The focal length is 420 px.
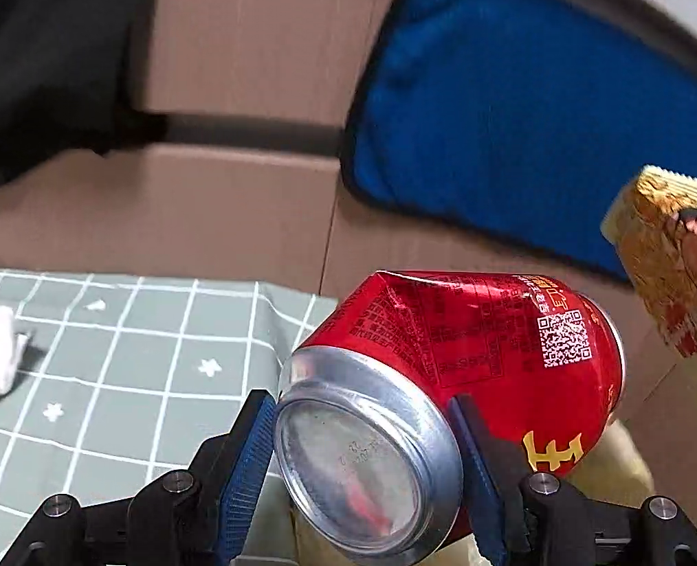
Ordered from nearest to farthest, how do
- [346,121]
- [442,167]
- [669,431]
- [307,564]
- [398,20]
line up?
[307,564], [398,20], [346,121], [442,167], [669,431]

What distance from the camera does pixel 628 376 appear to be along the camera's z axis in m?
0.45

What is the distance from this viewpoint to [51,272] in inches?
11.73

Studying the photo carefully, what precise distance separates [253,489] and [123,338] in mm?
218

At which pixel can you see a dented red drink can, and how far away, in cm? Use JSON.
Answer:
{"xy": [461, 369], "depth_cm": 10.9}

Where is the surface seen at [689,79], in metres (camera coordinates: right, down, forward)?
(0.283, -0.173, 0.236)

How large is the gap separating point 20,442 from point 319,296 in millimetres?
252

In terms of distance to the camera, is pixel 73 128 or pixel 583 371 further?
pixel 73 128

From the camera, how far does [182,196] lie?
284 millimetres

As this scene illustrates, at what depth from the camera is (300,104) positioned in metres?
0.26

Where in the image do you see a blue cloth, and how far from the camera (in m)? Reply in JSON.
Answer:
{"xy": [530, 121], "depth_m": 0.260}

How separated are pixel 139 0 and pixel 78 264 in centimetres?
21.9

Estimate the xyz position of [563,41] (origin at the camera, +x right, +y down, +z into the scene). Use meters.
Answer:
(0.143, -0.164, 0.225)

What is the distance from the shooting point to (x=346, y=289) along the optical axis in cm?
34.5

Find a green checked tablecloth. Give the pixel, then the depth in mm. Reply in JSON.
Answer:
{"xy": [117, 376], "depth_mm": 237}

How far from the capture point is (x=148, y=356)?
25.4 cm

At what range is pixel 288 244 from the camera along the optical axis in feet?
1.04

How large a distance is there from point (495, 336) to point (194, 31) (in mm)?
241

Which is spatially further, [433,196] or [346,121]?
[433,196]

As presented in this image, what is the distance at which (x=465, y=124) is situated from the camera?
25.9cm
